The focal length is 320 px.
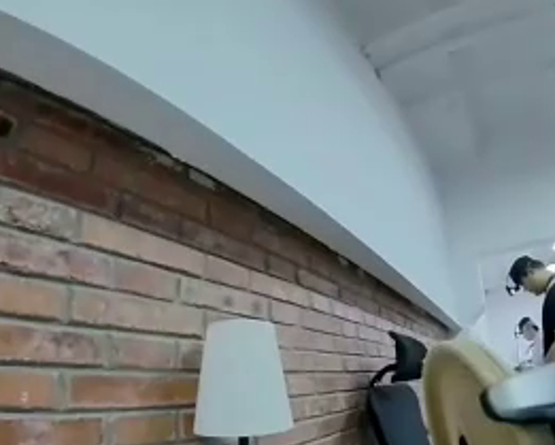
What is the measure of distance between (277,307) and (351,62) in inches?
52.15

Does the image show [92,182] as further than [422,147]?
No

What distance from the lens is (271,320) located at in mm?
718

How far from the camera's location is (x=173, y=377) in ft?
1.547

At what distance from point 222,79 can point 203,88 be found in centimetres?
7.0

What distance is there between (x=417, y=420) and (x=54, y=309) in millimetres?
1176

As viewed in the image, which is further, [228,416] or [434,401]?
[228,416]

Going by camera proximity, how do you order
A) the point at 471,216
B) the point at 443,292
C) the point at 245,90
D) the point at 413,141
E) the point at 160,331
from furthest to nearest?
1. the point at 471,216
2. the point at 413,141
3. the point at 443,292
4. the point at 245,90
5. the point at 160,331

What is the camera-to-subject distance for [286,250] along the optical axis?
862 millimetres

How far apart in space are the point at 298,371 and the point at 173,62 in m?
0.703

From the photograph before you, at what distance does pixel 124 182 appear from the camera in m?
0.542

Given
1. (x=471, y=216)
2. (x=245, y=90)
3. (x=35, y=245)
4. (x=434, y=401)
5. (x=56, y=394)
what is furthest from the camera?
(x=471, y=216)

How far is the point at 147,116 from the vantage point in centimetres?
50.9

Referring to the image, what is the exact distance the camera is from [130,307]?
0.467 meters

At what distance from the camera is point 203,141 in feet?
1.868

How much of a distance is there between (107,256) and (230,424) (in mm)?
315

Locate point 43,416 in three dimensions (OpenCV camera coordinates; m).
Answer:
(-0.303, 0.220, 0.303)

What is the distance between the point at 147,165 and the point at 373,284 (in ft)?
3.374

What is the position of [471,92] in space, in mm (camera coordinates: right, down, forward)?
(1507, -1122, 2404)

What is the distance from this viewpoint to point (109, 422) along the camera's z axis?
362 mm

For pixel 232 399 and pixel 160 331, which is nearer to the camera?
pixel 232 399

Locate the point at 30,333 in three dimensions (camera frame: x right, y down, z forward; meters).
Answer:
(-0.319, 0.120, 0.339)

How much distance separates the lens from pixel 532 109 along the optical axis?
2.423 m
